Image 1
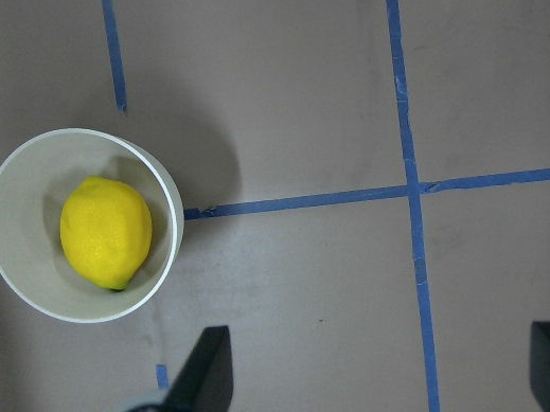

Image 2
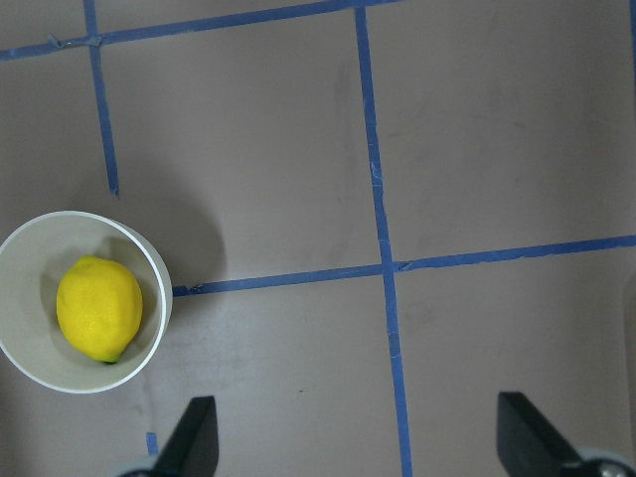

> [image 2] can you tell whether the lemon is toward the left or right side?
Left.
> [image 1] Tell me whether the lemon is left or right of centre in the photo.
Left.
